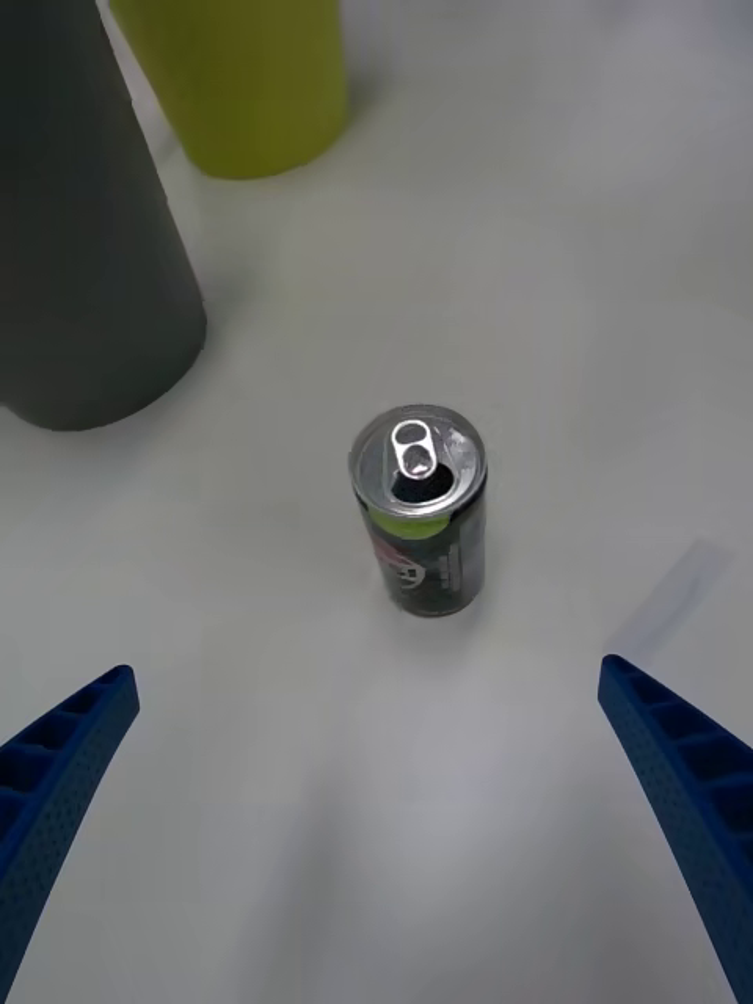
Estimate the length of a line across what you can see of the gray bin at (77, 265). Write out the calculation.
Real size ~ 21.2 cm
Opposite edges: (103, 29), (103, 425)
Apparent size = 425 - 29 = 396 px
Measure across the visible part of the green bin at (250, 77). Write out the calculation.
Real size ~ 16.0 cm
Opposite edges: (154, 90), (347, 90)
Apparent size = 347 - 154 = 193 px
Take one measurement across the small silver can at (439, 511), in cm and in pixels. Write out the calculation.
Real size ~ 4.9 cm
Opposite edges: (361, 511), (485, 511)
Apparent size = 485 - 361 = 124 px
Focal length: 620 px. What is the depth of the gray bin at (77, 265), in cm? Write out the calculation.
Distance from the camera = focal length * real size / apparent size = 620 * 21.2 / 396 = 33.2 cm
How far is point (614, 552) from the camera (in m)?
0.313
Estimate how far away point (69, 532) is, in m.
0.366
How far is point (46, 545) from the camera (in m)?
0.363
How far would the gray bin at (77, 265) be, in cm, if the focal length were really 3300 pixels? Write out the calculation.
Distance from the camera = focal length * real size / apparent size = 3300 * 21.2 / 396 = 176.7 cm
